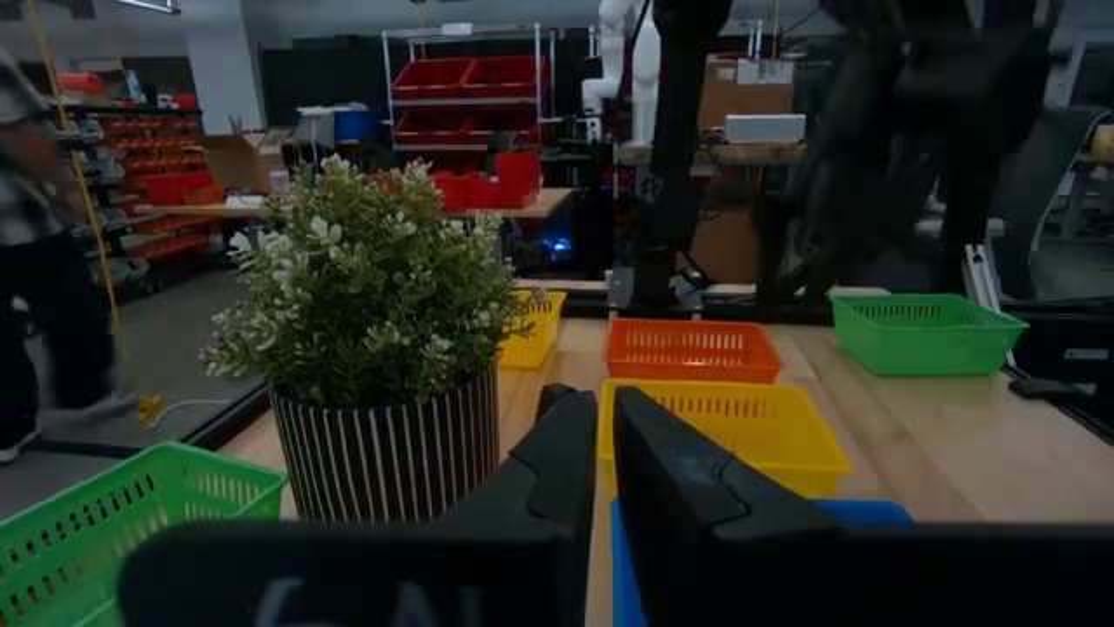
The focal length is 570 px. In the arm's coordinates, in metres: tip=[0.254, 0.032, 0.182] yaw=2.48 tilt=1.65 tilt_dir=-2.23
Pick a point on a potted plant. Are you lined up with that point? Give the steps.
Potted plant: pixel (373, 319)
Going straight down, the gripper lands: below the picture
Offset right in the picture ≈ -0.103 m
Offset up in the picture ≈ 0.163 m
Picture right, in the arm's axes = (cos(yaw), sin(yaw)) = (cos(2.48), sin(2.48)) = (-0.789, 0.614)
Picture up, in the arm's axes = (-sin(yaw), cos(yaw)) = (-0.614, -0.789)
Move = offset right * picture right + offset up * picture up = -0.103 * (-0.789, 0.614) + 0.163 * (-0.614, -0.789) = (-0.019, -0.192) m
Goal = tip + move = (0.254, 0.032) + (-0.019, -0.192) = (0.235, -0.160) m
Distance to move = sqrt((-0.019)^2 + (-0.192)^2) = 0.193 m
Lined up (within 0.02 m)? 0.193 >= 0.02, so no
